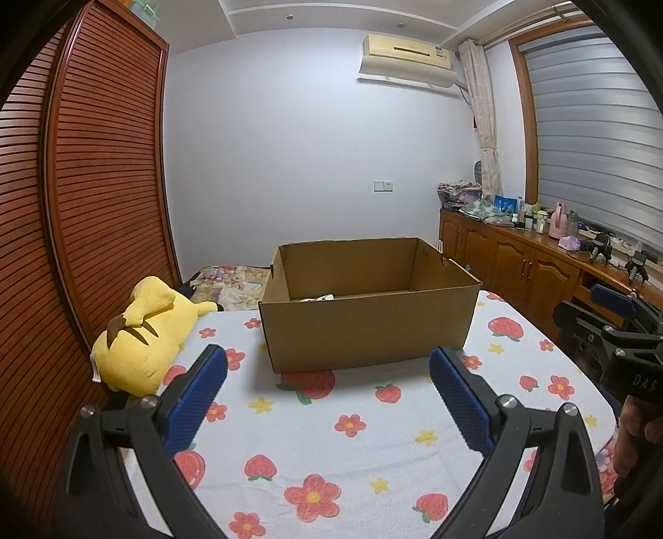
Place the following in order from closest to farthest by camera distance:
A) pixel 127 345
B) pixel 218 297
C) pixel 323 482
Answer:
pixel 323 482 < pixel 127 345 < pixel 218 297

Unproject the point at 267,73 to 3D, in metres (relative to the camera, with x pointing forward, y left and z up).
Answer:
(1.597, 0.516, 1.689)

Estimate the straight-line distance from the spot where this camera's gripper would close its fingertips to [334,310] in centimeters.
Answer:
17.3

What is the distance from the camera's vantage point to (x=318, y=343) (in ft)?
1.065

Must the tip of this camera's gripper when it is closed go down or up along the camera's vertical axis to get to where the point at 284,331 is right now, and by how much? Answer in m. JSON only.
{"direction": "down", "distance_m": 0.037}

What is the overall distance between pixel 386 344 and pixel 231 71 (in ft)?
7.807

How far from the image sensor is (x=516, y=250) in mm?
1285

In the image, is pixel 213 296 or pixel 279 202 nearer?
pixel 213 296

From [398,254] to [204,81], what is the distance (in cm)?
227.6

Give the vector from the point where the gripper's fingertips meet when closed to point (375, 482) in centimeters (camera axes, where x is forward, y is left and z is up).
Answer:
(5.9, -4.7, -17.4)

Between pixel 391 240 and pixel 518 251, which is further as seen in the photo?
pixel 518 251

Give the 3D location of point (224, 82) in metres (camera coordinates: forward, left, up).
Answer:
(1.570, 0.895, 1.641)

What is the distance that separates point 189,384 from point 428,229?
2.478m

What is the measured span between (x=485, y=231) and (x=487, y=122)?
0.995 meters

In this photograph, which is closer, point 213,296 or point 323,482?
point 323,482

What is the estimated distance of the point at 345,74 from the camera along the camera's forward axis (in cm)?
167.0

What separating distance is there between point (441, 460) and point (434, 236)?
2.379 meters

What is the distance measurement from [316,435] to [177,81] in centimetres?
264.3

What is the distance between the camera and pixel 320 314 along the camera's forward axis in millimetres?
304

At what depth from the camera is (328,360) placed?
34.1 centimetres

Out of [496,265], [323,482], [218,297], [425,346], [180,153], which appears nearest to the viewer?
[323,482]

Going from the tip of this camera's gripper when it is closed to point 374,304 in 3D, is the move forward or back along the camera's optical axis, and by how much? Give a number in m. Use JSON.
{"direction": "forward", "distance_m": 0.175}

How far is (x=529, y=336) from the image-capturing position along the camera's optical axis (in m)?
0.359

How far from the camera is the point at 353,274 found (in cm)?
54.1

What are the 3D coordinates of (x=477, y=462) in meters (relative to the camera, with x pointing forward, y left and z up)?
(0.185, -0.163, -0.206)

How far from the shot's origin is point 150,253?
92.3 centimetres

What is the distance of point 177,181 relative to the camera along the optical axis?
1846mm
